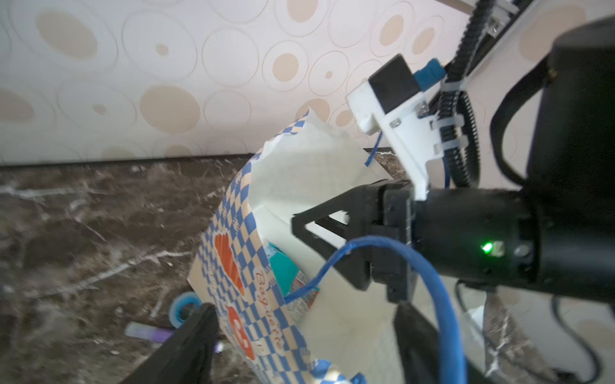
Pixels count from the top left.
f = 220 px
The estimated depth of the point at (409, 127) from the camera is 13.8 centimetres.
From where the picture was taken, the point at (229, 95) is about 45.9 centimetres away.
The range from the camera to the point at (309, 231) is 18.4 centimetres.
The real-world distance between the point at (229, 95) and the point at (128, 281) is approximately 36.5 centimetres.
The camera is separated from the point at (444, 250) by 13.1 centimetres.
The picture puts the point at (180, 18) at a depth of 33.2 centimetres.
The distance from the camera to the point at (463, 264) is 12.8 centimetres.
